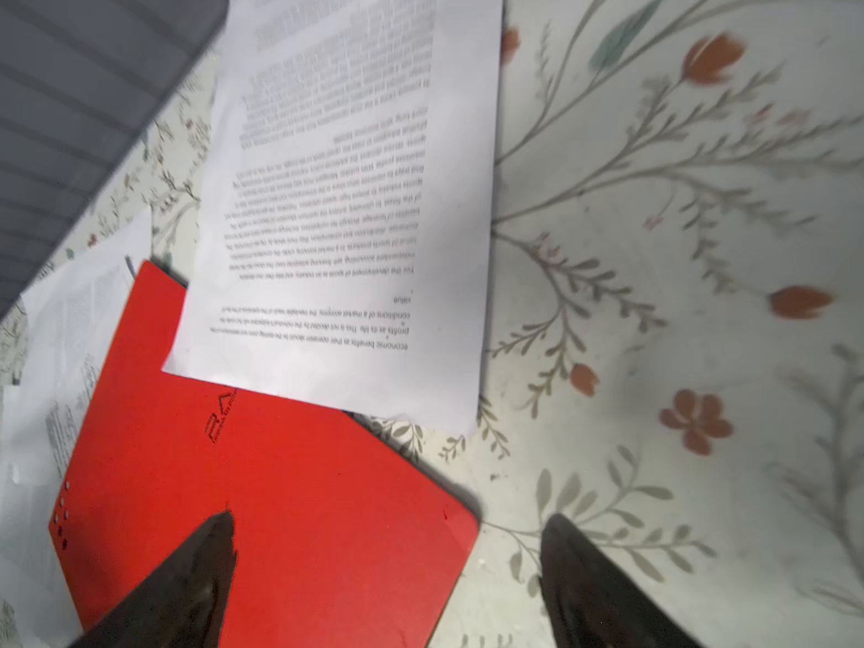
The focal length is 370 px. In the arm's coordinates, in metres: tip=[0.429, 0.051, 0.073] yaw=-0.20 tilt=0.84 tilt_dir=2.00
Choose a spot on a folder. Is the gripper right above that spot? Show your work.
Folder: pixel (249, 516)
Going straight down, the gripper lands at: (469, 486)
Error right in the image ≈ -0.125 m
Error up in the image ≈ -0.027 m
Image right, in the arm's axes = (cos(yaw), sin(yaw)) = (cos(-0.20), sin(-0.20)) = (0.980, -0.199)
Image up, in the arm's axes = (-sin(yaw), cos(yaw)) = (0.199, 0.980)
Move = error right × image right + error up × image up = -0.125 × (0.980, -0.199) + (-0.027) × (0.199, 0.980) = (-0.128, -0.002) m
Goal = tip + move = (0.429, 0.051) + (-0.128, -0.002) = (0.301, 0.049) m
Distance to move = √((-0.128)² + (-0.002)²) = 0.128 m
Lined up (within 0.02 m)? 0.128 ≥ 0.02, so no
